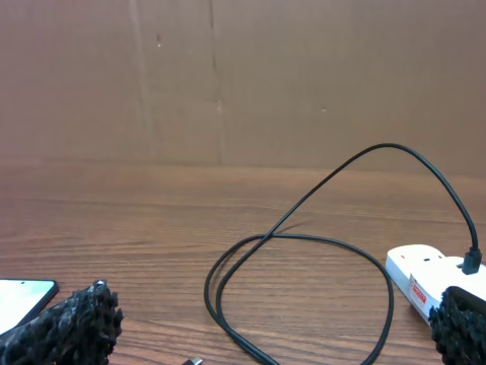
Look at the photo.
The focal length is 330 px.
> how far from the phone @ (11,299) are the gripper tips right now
~36.3cm
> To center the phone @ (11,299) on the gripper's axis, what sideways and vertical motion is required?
27.0cm to the left, 17.1cm down
